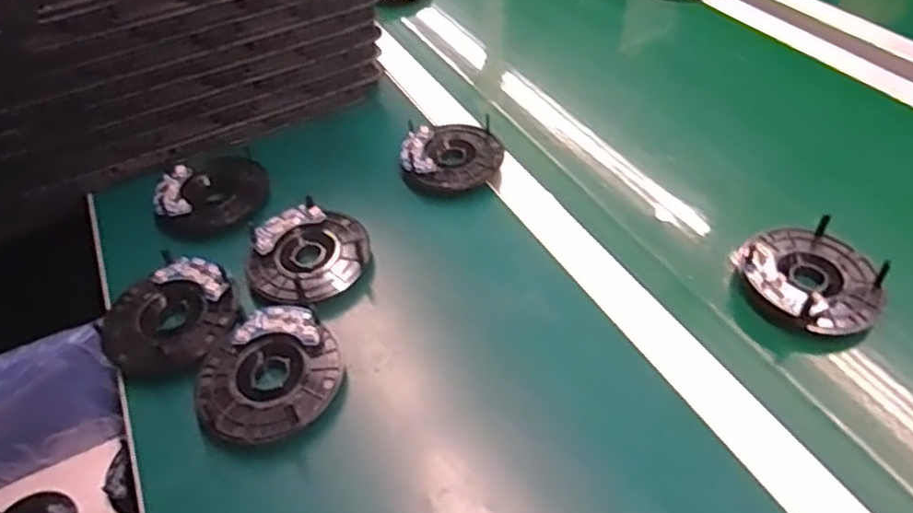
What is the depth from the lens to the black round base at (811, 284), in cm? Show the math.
Opposite edges: (731, 264), (890, 264)
True span parallel to the image plane ≈ 12.4 cm
Apparent span = 890 - 731 = 159 px
Focal length ≈ 640 px
Depth = focal length × true span / apparent span = 640 × 12.4 / 159 = 49.9 cm
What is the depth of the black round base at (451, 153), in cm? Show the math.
Opposite edges: (398, 158), (504, 158)
True span parallel to the image plane ≈ 10.4 cm
Apparent span = 504 - 398 = 106 px
Depth = focal length × true span / apparent span = 640 × 10.4 / 106 = 62.8 cm
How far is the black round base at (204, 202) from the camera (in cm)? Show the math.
Opposite edges: (153, 209), (270, 186)
True span parallel to the image plane ≈ 11.1 cm
Apparent span = √((270 - 153)² + (209 - 186)²) = 119 px
Depth = focal length × true span / apparent span = 640 × 11.1 / 119 = 59.7 cm
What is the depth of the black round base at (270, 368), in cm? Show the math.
Opposite edges: (196, 378), (346, 378)
True span parallel to the image plane ≈ 10.7 cm
Apparent span = 346 - 196 = 150 px
Depth = focal length × true span / apparent span = 640 × 10.7 / 150 = 45.7 cm
